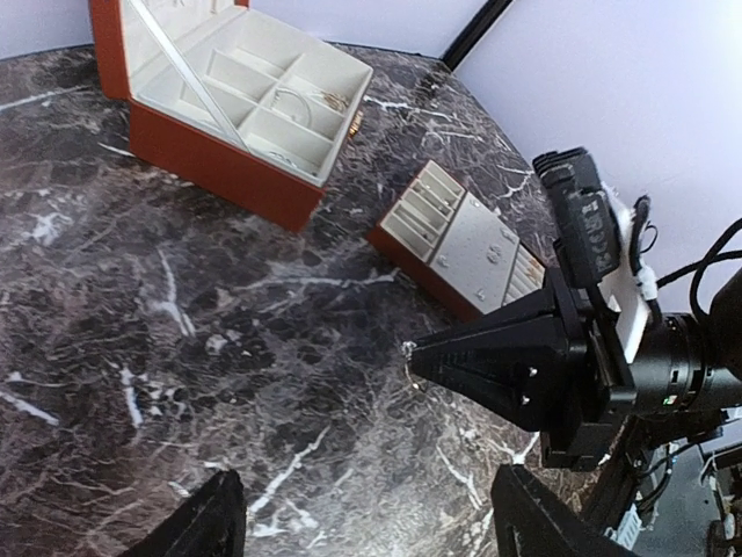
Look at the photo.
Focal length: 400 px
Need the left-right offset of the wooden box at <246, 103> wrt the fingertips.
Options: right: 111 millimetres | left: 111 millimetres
left: 111 millimetres
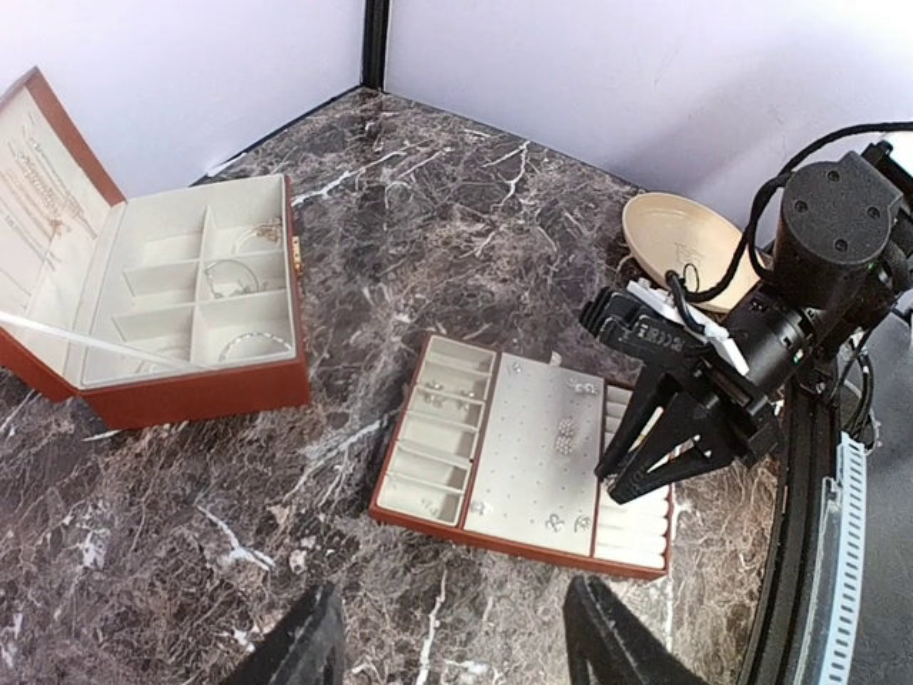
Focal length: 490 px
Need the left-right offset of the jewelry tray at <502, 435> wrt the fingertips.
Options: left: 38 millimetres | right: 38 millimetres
right: 38 millimetres
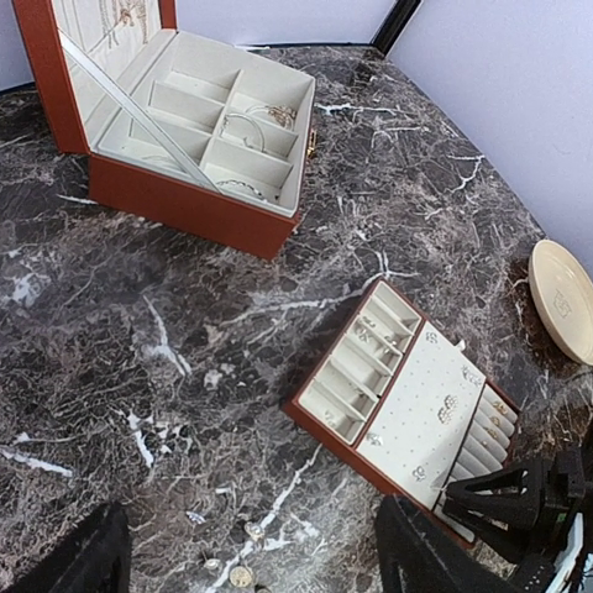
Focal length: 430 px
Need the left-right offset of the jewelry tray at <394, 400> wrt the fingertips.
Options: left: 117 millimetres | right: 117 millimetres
right: 117 millimetres
